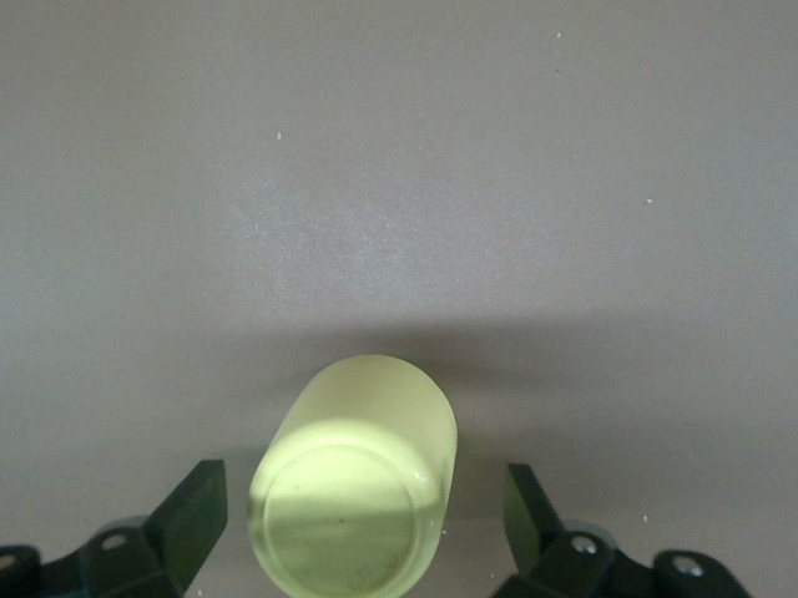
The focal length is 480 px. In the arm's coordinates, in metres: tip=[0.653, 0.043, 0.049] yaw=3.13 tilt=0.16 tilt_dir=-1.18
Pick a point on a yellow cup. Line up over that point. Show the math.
Yellow cup: pixel (350, 486)
Going straight down, the gripper lands at: (370, 476)
Gap right in the picture ≈ -0.002 m
Gap up in the picture ≈ 0.007 m (as if seen from straight overhead; perspective puts the point's pixel below the landing spot)
Picture right, in the arm's axes = (cos(yaw), sin(yaw)) = (cos(3.13), sin(3.13)) = (-1.000, 0.012)
Picture up, in the arm's axes = (-sin(yaw), cos(yaw)) = (-0.012, -1.000)
Move = gap right × picture right + gap up × picture up = -0.002 × (-1.000, 0.012) + 0.007 × (-0.012, -1.000) = (0.002, -0.007) m
Goal = tip + move = (0.653, 0.043) + (0.002, -0.007) = (0.655, 0.036) m
Distance to move = √(0.002² + (-0.007)²) = 0.007 m
Lined up before the move (within 0.02 m)? 0.007 < 0.02, so yes
